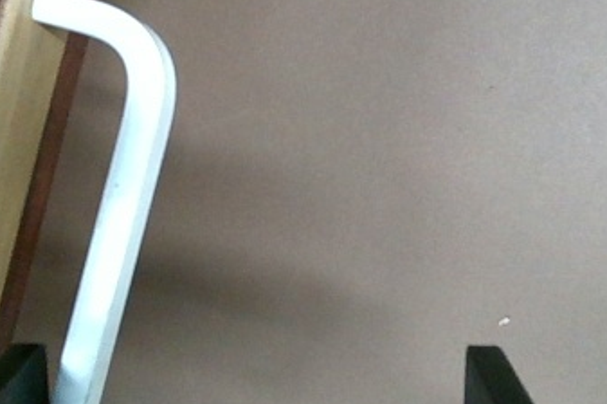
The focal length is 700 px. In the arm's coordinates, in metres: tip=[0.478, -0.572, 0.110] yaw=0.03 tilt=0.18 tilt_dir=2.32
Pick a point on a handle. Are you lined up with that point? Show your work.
Handle: at (114, 219)
Where the gripper would land: (314, 284)
Error right in the picture ≈ -0.024 m
Error up in the picture ≈ 0.041 m
Picture right, in the arm's axes = (cos(yaw), sin(yaw)) = (cos(0.03), sin(0.03)) = (1.000, 0.030)
Picture up, in the arm's axes = (-sin(yaw), cos(yaw)) = (-0.030, 1.000)
Move = error right × picture right + error up × picture up = -0.024 × (1.000, 0.030) + 0.041 × (-0.030, 1.000) = (-0.025, 0.040) m
Target = tip + move = (0.478, -0.572) + (-0.025, 0.040) = (0.453, -0.532) m
Distance to move = √((-0.025)² + 0.040²) = 0.047 m
Lined up (within 0.02 m)? 0.047 ≥ 0.02, so no
